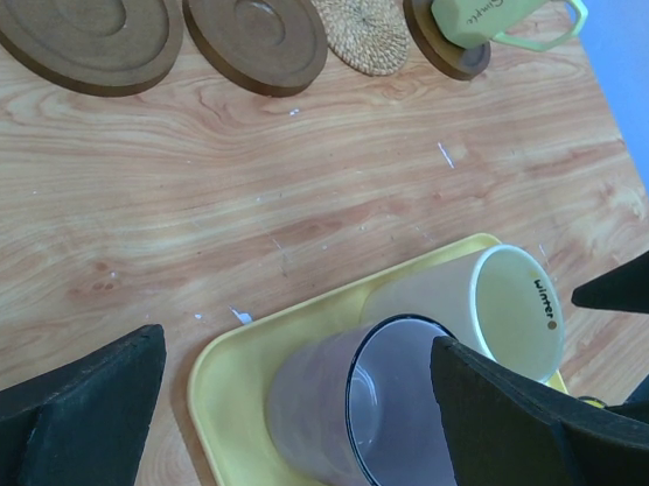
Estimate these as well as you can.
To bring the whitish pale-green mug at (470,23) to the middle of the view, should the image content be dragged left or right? left
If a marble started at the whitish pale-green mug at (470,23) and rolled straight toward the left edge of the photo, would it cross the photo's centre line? yes
